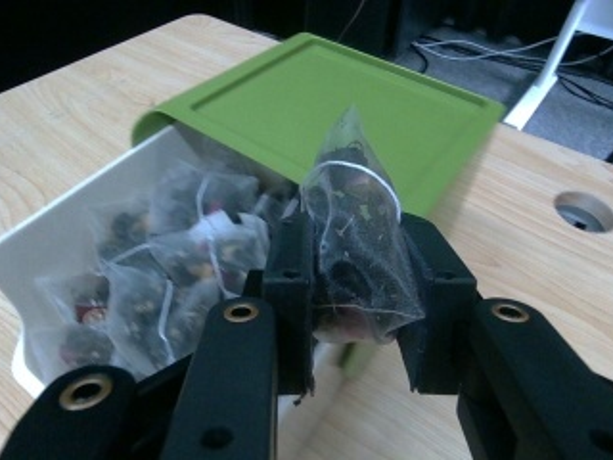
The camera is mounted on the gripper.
Q: Tell me the distance between the camera and point (104, 238). A rough figure will do.
A: About 195 millimeters
Q: camera to point (22, 290) distance pls
A rough figure will do.
A: About 182 millimeters
Q: quick check: the white box at (27, 250) or point (135, 110) closer to cam? Answer "unknown" if you can't see it.
A: The white box at (27, 250)
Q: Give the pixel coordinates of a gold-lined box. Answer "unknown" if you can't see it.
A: unknown
